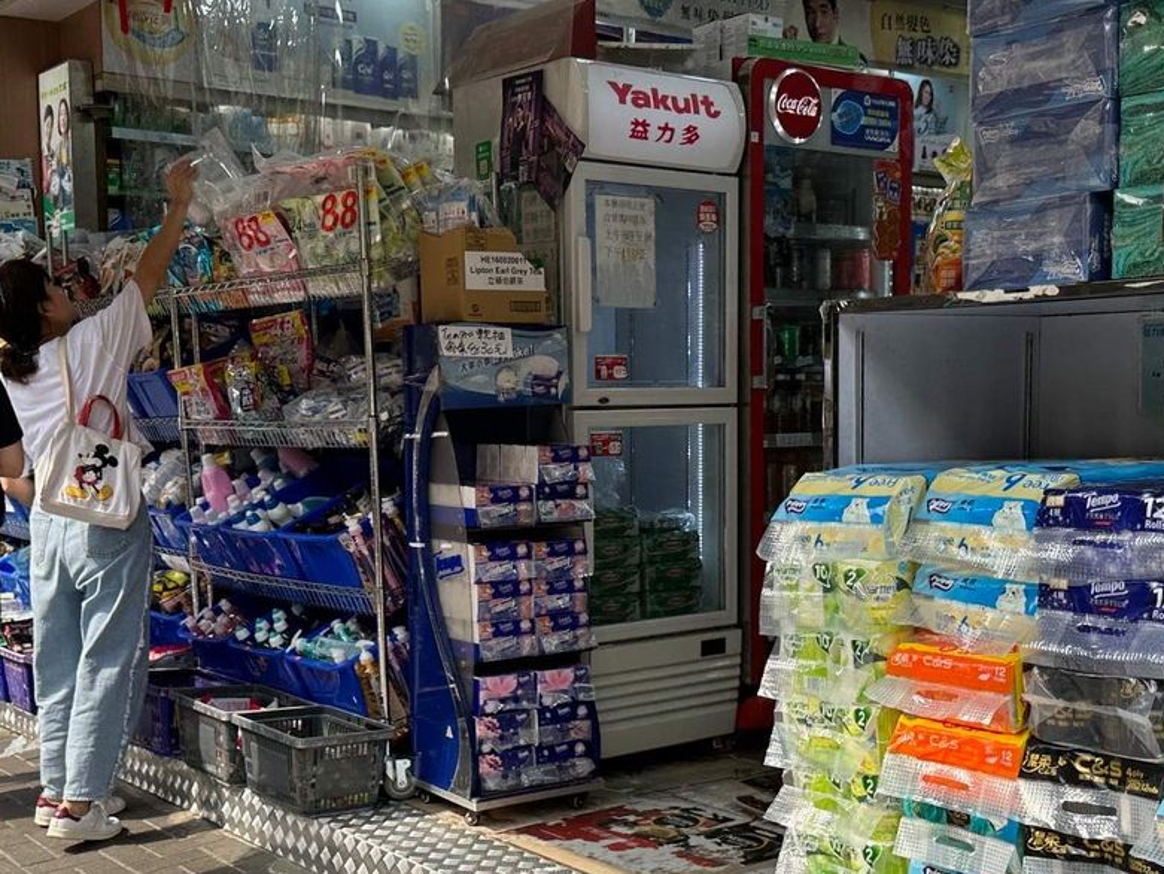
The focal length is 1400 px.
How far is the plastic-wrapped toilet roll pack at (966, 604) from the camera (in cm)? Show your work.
Endpoints: (911, 600), (1036, 621)
True span: about 23.1 cm
Span in the image = sqrt((1036 - 911)^2 + (621 - 600)^2) = 127 px
Depth = focal length * true span / span in the image = 1400 * 23.1 / 127 = 254.6 cm
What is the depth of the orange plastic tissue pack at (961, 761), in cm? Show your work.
Endpoints: (883, 758), (1018, 782)
True span: about 24.6 cm
Span in the image = sqrt((1018 - 883)^2 + (782 - 758)^2) = 137 px
Depth = focal length * true span / span in the image = 1400 * 24.6 / 137 = 251.4 cm
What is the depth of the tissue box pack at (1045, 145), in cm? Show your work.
Endpoints: (973, 159), (1117, 144)
True span: about 26.5 cm
Span in the image = sqrt((1117 - 973)^2 + (159 - 144)^2) = 145 px
Depth = focal length * true span / span in the image = 1400 * 26.5 / 145 = 255.9 cm
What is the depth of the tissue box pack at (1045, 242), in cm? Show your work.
Endpoints: (963, 251), (1108, 235)
True span: about 26.8 cm
Span in the image = sqrt((1108 - 963)^2 + (251 - 235)^2) = 146 px
Depth = focal length * true span / span in the image = 1400 * 26.8 / 146 = 257.0 cm
